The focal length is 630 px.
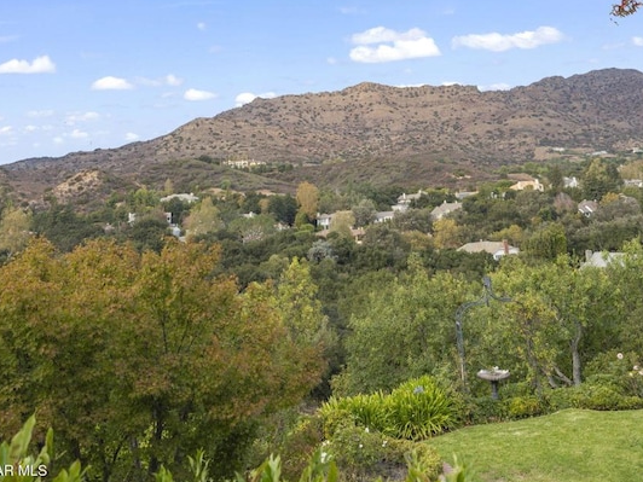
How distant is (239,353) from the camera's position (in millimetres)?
5903

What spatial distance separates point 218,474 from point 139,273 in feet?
6.68

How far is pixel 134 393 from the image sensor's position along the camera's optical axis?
17.3 ft

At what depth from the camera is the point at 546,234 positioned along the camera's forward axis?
35.8 m

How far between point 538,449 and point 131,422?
561cm

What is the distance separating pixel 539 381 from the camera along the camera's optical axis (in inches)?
479

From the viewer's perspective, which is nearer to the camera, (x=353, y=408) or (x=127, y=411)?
(x=127, y=411)

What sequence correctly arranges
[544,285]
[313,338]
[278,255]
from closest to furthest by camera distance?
[544,285], [313,338], [278,255]

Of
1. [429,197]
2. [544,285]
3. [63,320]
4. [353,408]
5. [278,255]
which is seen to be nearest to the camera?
[63,320]

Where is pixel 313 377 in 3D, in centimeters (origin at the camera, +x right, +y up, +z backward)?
(-8, -137, -628)

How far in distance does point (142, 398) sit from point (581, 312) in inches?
410

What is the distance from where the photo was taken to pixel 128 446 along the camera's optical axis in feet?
20.9

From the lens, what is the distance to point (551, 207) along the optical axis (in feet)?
179

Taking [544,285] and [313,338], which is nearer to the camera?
[544,285]

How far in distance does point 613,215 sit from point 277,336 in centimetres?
4661

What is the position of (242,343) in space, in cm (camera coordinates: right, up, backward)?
(-80, -105, -640)

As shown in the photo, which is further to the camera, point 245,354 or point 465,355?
point 465,355

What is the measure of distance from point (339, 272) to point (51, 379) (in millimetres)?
32641

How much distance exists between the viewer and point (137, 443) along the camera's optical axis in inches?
240

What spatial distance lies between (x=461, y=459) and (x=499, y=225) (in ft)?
177

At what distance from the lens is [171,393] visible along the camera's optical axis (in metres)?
5.56

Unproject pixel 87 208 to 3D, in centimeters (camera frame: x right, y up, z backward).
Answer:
(-2519, 352, -6850)

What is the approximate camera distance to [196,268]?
597 cm
